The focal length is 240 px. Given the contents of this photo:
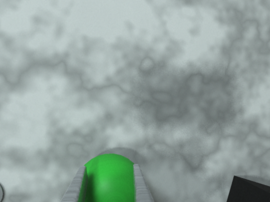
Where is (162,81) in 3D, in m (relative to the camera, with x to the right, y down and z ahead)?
(0.020, -0.015, 0.176)

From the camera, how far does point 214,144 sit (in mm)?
187

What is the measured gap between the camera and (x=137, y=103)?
0.564ft

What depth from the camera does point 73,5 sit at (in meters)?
0.160

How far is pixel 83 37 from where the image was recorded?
0.162 meters

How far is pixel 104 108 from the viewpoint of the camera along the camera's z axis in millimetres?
166

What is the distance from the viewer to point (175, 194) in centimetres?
18.0

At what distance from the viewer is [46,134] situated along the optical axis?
157 mm

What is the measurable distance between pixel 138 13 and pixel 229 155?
0.421ft

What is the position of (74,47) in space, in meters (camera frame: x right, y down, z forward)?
(-0.041, -0.036, 0.161)

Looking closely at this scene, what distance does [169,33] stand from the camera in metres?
0.177

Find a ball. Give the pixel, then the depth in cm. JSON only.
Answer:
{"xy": [109, 192], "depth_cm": 12.6}
